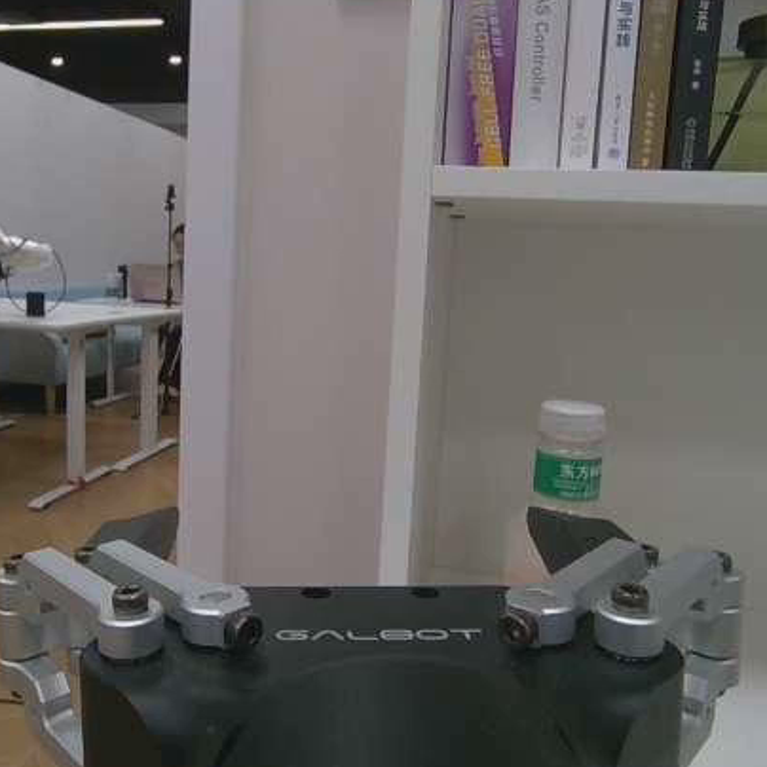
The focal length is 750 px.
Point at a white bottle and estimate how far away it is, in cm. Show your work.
Position in the image: (568, 462)
Endpoints: (531, 487), (599, 505)
Apparent size = √((599 - 531)² + (505 - 487)²) = 70 px
Real size ≈ 4.2 cm
Depth = focal length · real size / apparent size = 750 · 4.2 / 70 = 45.0 cm
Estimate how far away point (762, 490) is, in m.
0.638
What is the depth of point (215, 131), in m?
0.722
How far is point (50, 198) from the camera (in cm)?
529.5
